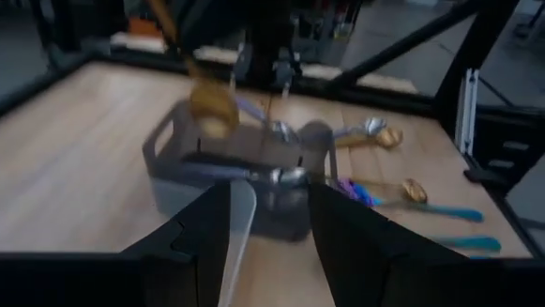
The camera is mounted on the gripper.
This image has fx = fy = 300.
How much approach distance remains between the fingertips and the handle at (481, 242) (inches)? Approx. 7.7 in.
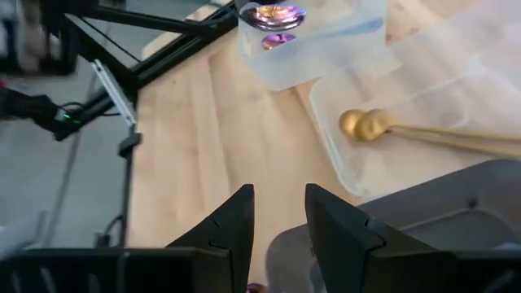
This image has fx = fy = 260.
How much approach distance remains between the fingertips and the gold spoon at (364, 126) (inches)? Approx. 7.7 in.
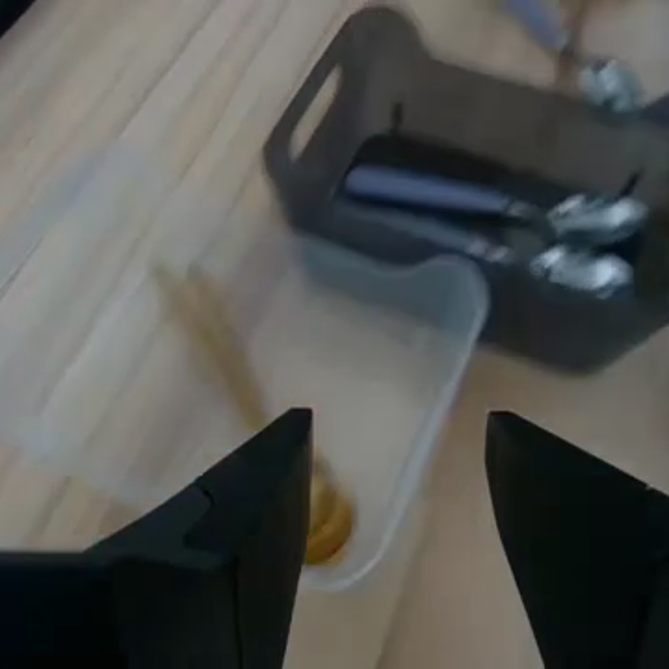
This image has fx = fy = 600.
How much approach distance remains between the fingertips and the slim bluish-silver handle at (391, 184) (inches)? Approx. 10.3 in.
